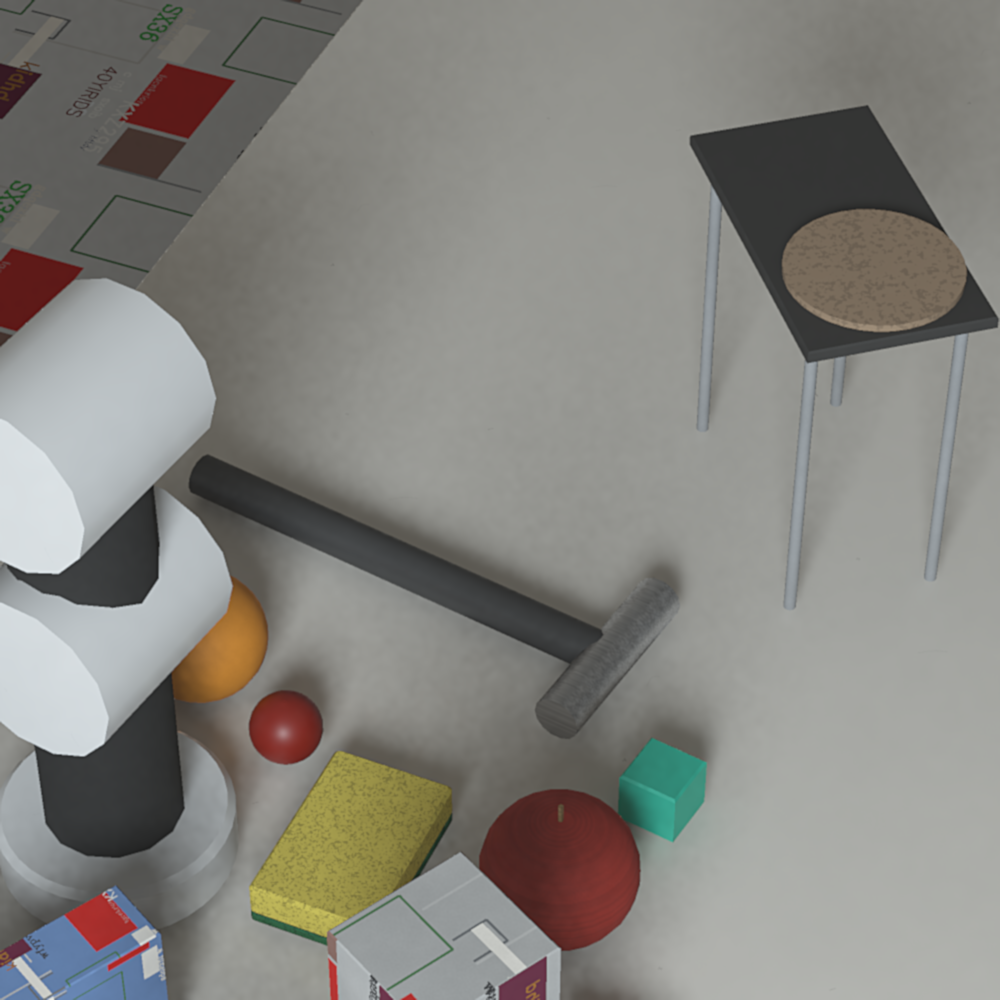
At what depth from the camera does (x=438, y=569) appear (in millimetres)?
1799

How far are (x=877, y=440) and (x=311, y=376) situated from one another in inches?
13.49

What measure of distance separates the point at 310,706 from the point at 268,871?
108 millimetres

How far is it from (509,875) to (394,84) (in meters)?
0.75

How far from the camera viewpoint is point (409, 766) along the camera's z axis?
172.6cm

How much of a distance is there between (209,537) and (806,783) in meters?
0.36

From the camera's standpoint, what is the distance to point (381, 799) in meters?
1.68

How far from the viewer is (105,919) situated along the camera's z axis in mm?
1530

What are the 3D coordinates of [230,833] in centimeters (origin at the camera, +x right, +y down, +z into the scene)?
(-13.8, 17.1, 165.3)

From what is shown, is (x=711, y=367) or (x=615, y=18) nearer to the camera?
(x=711, y=367)

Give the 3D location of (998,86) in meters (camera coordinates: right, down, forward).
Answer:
(0.335, -0.278, 2.174)

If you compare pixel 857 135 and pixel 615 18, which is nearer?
pixel 857 135

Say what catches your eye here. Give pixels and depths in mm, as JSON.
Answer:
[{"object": "hammer", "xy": [462, 591], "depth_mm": 1790}, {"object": "coaster", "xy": [874, 270], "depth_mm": 1701}]

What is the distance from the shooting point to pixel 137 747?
1.58 m

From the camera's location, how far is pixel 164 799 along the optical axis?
162.6 centimetres

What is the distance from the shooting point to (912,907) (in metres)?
1.66

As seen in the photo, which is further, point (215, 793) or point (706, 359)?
point (706, 359)

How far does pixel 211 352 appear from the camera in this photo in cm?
197.3
